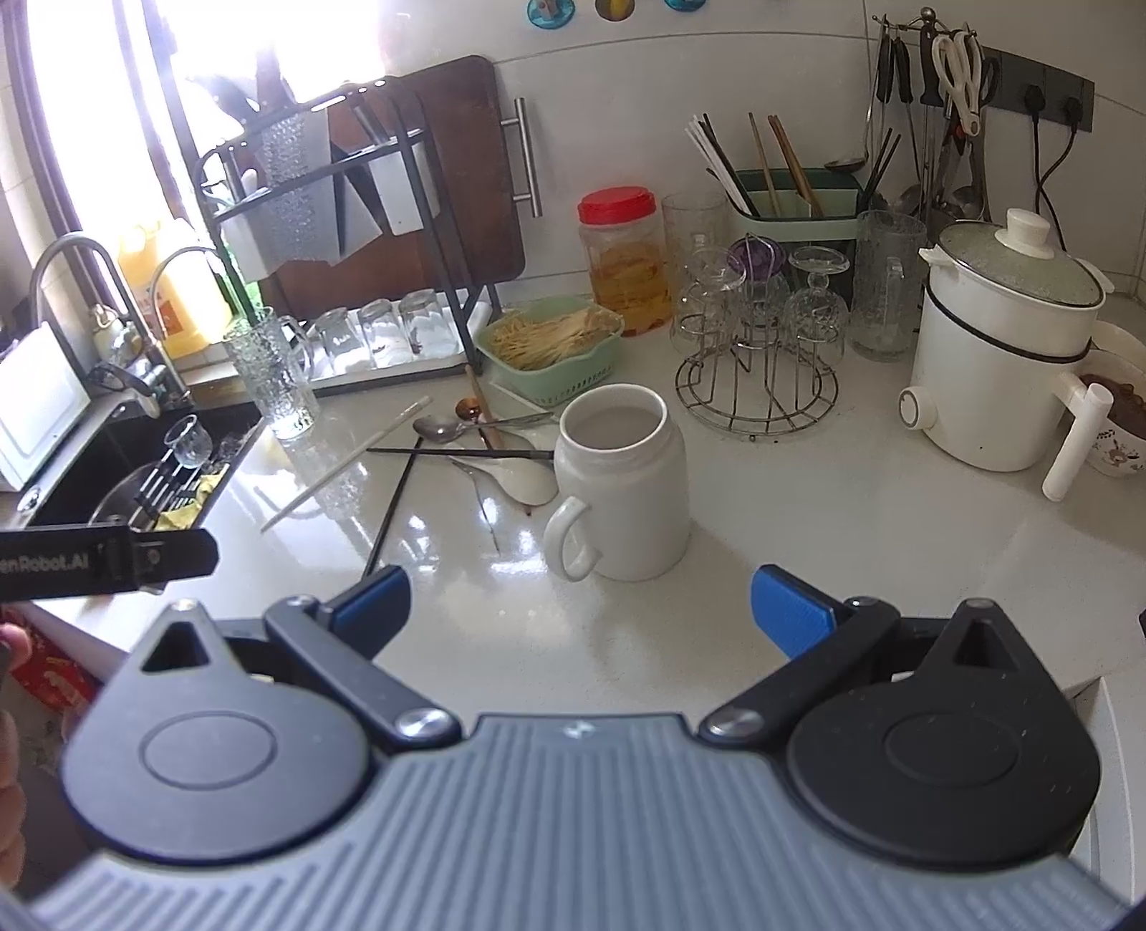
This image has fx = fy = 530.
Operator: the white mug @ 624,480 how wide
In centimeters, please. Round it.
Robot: 9 cm
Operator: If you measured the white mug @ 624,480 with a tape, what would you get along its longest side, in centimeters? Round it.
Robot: 14 cm
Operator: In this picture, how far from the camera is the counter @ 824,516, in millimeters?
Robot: 402 mm
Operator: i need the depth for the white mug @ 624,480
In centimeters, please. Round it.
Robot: 33 cm
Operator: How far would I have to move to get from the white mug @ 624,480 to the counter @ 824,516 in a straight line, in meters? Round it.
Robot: 0.19 m
